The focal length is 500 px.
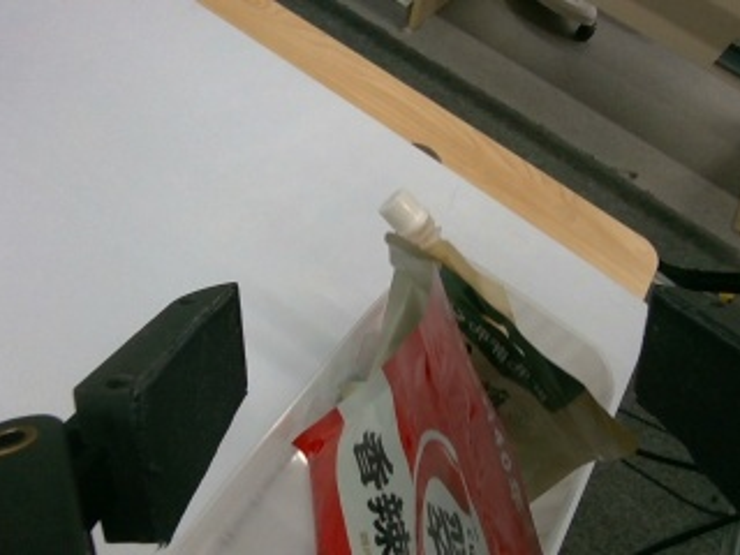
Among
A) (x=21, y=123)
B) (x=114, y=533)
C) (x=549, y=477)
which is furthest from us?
(x=21, y=123)

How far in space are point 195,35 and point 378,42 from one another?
3.804 feet

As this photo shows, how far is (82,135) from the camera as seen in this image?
41.2 cm

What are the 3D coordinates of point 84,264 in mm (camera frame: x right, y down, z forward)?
(-198, -9, 358)

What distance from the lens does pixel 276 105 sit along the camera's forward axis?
0.464 m

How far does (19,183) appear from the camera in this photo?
0.381 m

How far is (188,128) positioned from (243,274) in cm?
15.0

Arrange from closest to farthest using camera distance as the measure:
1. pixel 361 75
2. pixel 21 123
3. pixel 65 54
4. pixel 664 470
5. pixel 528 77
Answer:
pixel 21 123 → pixel 65 54 → pixel 361 75 → pixel 664 470 → pixel 528 77

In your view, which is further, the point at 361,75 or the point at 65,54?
the point at 361,75

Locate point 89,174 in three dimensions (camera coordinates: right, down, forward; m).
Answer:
(-0.214, -0.079, 0.395)

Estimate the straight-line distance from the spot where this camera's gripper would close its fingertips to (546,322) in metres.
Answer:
0.210

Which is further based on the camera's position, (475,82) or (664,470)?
(475,82)

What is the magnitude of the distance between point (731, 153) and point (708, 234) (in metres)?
0.416

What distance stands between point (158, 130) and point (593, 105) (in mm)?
1513

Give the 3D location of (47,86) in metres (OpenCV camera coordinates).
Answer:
(-0.268, -0.159, 0.431)

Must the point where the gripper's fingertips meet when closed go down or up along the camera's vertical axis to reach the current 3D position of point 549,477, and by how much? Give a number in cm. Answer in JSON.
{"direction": "down", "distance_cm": 9.2}

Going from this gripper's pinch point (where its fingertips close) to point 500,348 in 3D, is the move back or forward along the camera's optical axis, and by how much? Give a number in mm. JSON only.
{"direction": "forward", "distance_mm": 110}

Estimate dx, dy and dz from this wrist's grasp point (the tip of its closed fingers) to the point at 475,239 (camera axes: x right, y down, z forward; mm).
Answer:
(76, -39, 317)

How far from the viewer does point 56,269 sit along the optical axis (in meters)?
0.353

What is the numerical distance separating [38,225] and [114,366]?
14.22 inches

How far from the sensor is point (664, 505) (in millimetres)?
998

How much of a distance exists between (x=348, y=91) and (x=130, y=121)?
208mm

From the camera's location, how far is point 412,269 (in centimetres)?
23.2

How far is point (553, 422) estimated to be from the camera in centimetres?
22.2

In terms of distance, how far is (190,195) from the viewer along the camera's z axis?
401 millimetres

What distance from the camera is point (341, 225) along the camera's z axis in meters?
0.411

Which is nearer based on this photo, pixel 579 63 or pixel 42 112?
pixel 42 112
